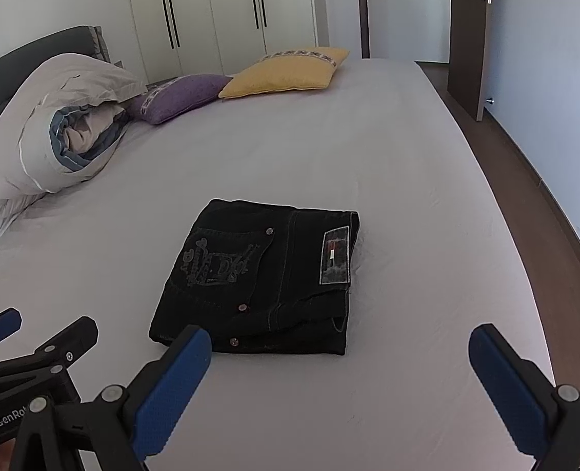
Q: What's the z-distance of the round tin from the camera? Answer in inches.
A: I can't spot any round tin.
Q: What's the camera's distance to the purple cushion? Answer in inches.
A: Somewhere near 43.5 inches.
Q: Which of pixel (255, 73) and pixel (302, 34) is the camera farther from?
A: That would be pixel (302, 34).
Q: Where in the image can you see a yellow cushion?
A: (287, 72)
